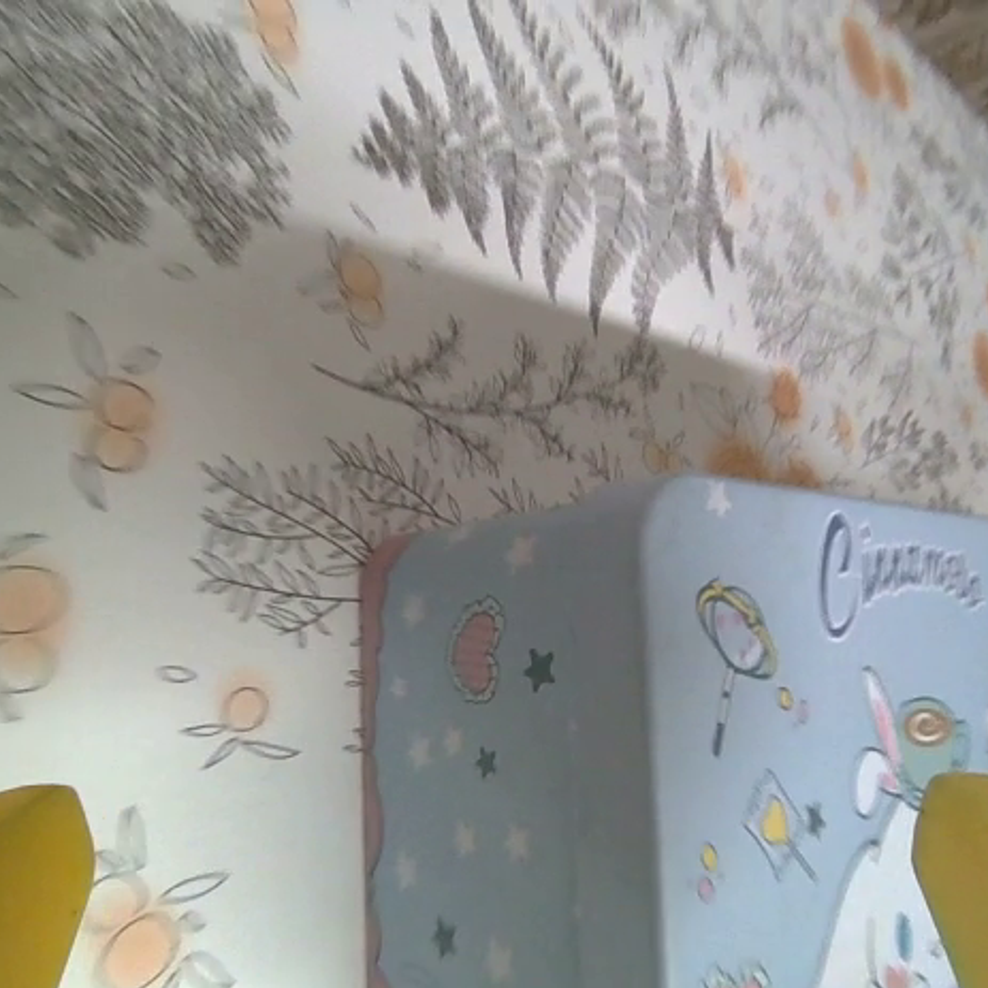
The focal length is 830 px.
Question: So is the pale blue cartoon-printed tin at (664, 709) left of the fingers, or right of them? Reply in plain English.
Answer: To grasp the pale blue cartoon-printed tin at (664, 709), the jaws have to slide right.

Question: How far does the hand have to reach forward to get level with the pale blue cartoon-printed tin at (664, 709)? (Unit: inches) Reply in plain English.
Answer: Measured along the approach axis, the fingertips are short of the pale blue cartoon-printed tin at (664, 709) by 0.9 in.

